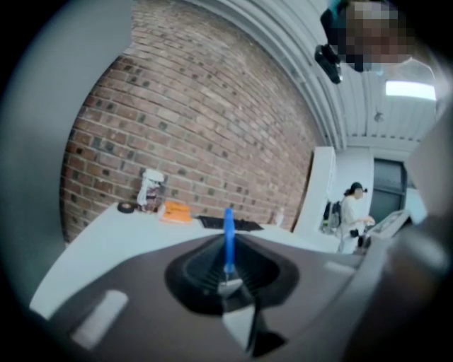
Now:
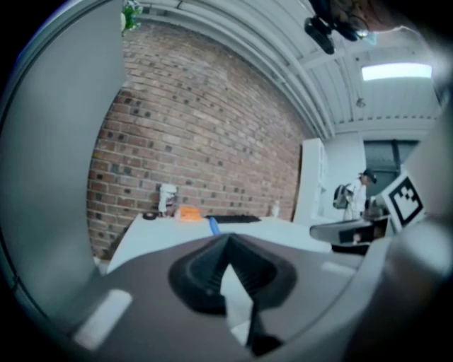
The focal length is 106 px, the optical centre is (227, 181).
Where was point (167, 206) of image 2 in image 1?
[148, 198]
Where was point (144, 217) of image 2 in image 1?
[118, 208]
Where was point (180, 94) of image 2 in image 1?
[189, 67]
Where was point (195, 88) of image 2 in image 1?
[208, 64]
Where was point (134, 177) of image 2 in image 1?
[115, 156]
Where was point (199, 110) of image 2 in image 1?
[209, 88]
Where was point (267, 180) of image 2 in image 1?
[274, 183]
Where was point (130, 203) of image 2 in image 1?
[107, 188]
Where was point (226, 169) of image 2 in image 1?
[230, 162]
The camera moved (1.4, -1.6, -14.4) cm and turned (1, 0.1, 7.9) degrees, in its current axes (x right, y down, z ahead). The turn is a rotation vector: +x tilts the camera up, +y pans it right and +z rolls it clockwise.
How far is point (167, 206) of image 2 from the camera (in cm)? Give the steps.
Match in image 1: (148, 198)
Lens distortion: too large to triangulate
Depth by eye: about 51.1 cm
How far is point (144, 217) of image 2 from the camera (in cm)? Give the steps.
Match in image 1: (118, 208)
Lens distortion: too large to triangulate
Depth by eye: about 44.3 cm
